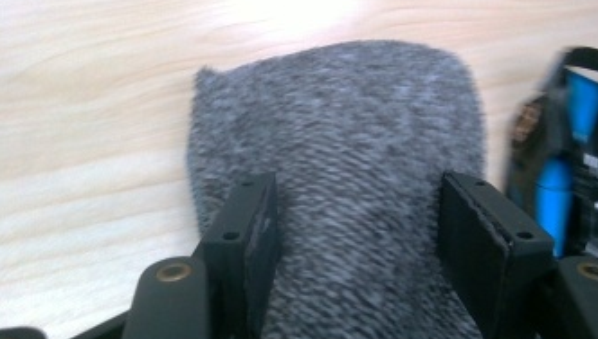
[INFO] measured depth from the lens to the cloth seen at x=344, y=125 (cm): 8.7
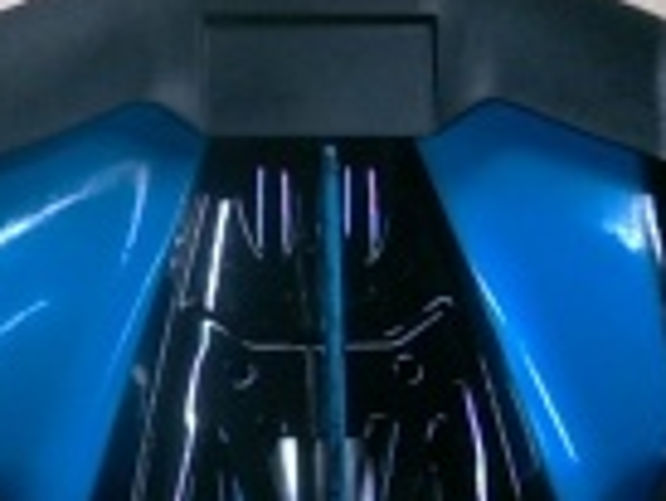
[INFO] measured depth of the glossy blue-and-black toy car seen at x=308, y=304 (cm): 7.7
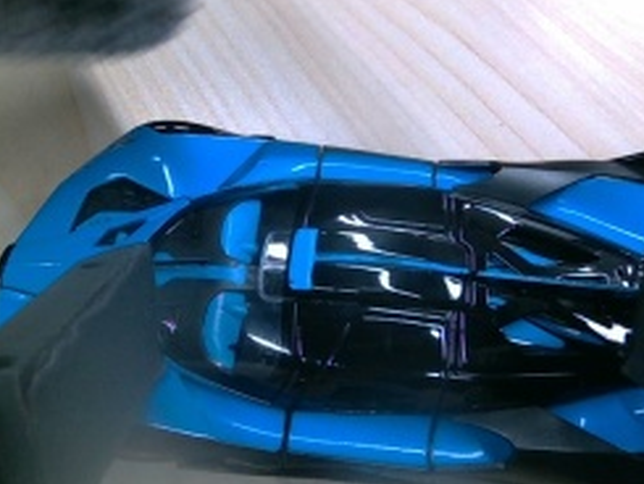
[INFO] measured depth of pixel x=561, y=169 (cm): 11.3
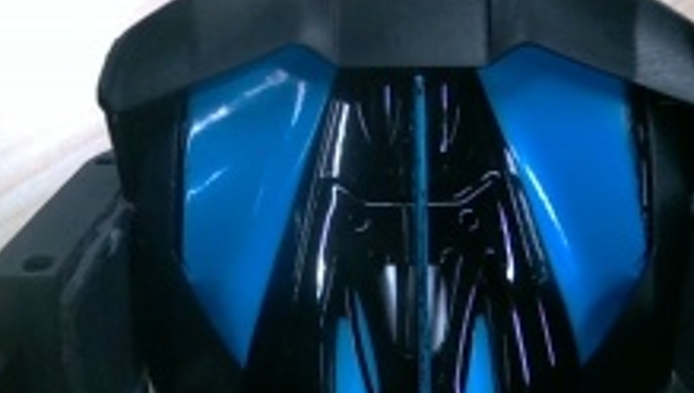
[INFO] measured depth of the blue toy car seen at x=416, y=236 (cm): 7.7
